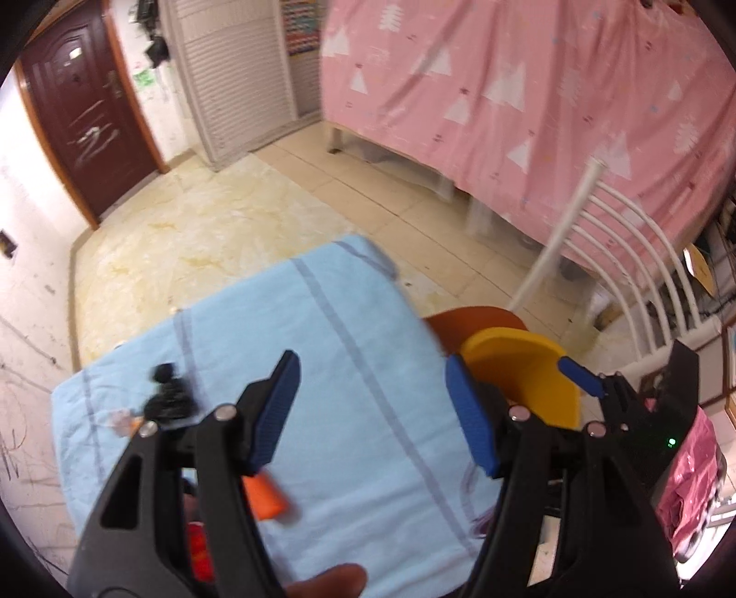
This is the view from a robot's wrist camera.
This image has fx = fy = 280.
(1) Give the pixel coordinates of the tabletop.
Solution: x=349, y=350
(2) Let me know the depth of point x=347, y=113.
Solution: About 1.43 m.
